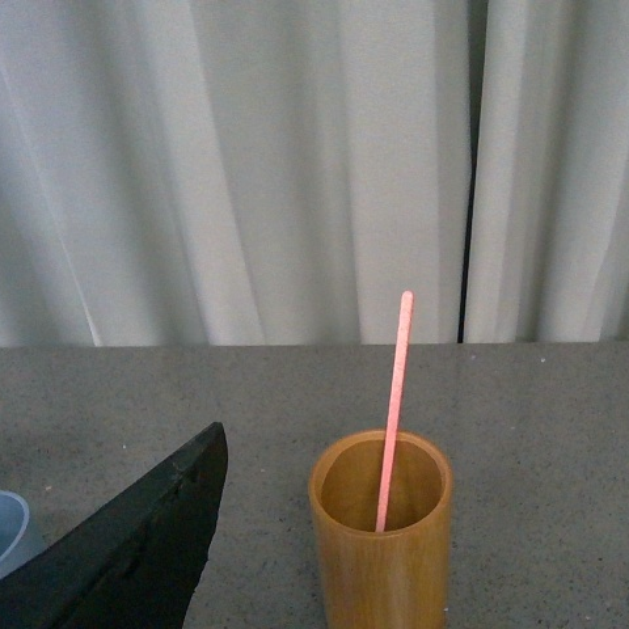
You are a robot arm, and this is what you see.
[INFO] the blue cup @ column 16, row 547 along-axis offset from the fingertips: 4 in.
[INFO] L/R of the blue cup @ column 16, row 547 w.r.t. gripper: Left.
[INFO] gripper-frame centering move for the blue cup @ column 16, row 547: Left by 9 in and down by 7 in.
